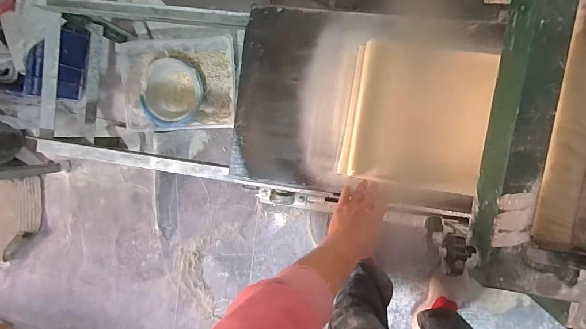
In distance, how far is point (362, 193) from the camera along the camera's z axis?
59.2cm

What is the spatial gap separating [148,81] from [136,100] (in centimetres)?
7.7

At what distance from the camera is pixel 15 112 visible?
1.184 m

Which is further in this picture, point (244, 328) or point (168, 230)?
point (168, 230)

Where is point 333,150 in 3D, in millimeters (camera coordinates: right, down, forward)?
(82, -29, 686)

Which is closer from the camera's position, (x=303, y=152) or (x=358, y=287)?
(x=303, y=152)

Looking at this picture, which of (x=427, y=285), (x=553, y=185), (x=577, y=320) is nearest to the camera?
(x=553, y=185)

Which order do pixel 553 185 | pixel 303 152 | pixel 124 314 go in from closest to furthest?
pixel 553 185
pixel 303 152
pixel 124 314

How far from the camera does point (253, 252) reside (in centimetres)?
120.4

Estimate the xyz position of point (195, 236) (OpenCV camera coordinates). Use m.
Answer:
(-0.359, 0.266, 1.228)

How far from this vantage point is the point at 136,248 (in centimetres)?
124.6

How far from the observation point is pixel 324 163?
0.687 m

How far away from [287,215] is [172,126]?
19.60 inches

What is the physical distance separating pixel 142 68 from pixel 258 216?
66.9 cm

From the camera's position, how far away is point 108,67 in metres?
1.202

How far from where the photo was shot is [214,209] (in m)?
1.202

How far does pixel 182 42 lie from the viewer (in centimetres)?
111.8

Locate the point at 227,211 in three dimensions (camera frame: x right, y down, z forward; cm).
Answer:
(-23.4, 16.8, 119.5)

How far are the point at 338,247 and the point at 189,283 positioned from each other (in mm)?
952

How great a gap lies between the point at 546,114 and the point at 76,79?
1337mm

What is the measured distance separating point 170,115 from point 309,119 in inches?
26.51

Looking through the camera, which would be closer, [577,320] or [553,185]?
[553,185]

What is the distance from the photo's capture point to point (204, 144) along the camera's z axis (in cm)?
119.1
